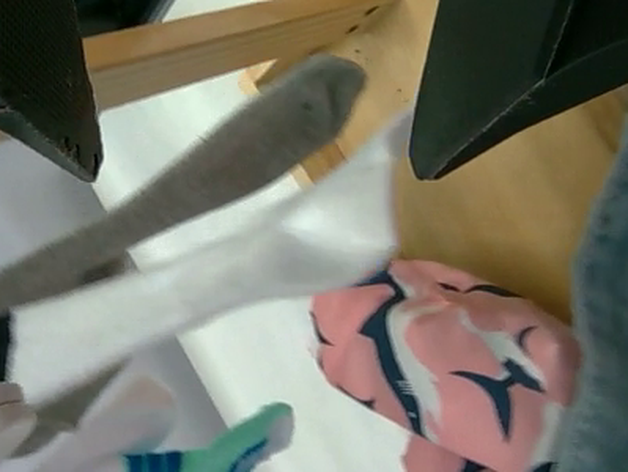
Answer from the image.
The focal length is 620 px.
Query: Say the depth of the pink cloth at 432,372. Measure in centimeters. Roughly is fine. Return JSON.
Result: {"result_cm": 36}
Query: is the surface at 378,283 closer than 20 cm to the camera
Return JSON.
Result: {"result": false}
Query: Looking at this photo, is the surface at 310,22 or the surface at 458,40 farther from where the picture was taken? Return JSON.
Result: {"result": "surface at 310,22"}
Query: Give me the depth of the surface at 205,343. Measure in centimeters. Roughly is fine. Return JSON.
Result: {"result_cm": 81}
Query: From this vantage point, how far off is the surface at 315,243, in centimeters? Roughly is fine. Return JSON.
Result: {"result_cm": 17}
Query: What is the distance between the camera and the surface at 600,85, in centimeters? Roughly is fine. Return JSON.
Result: {"result_cm": 9}
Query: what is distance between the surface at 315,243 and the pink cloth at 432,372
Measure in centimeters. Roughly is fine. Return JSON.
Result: {"result_cm": 22}
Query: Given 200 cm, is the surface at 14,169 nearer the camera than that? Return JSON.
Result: {"result": true}
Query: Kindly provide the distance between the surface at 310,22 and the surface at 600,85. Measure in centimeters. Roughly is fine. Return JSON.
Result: {"result_cm": 30}
